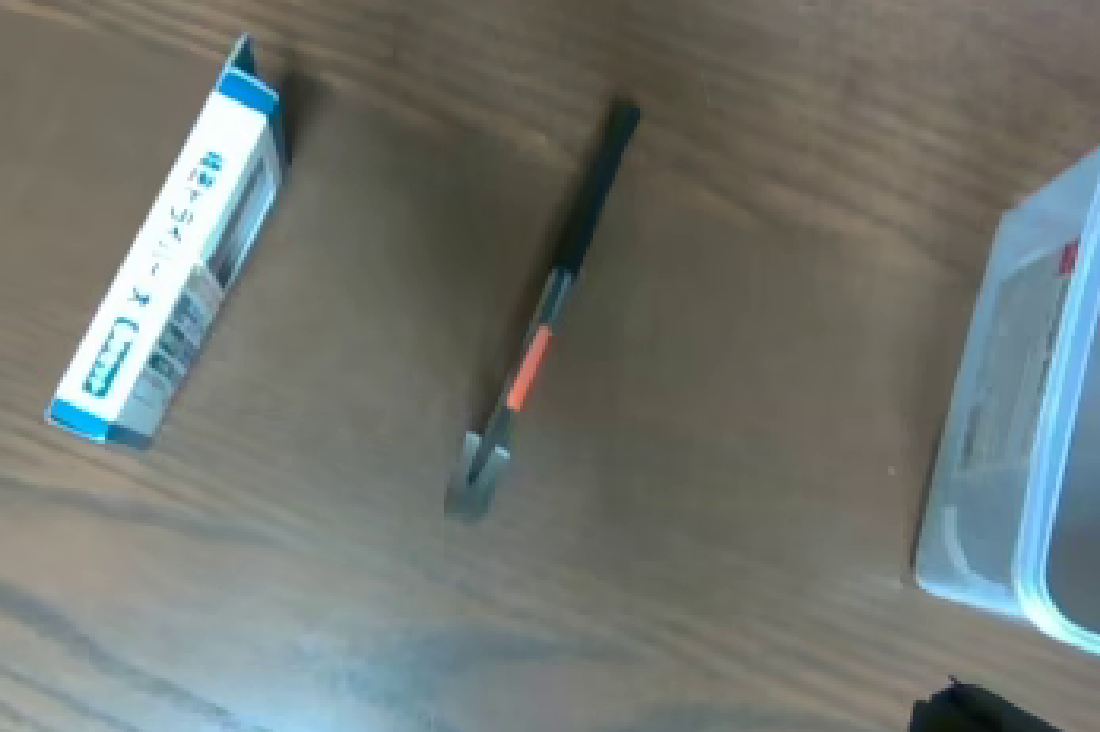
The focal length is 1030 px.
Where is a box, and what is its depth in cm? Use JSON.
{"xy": [198, 232], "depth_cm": 34.6}
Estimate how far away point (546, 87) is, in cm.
43.5
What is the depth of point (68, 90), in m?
0.437
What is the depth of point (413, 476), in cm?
40.8
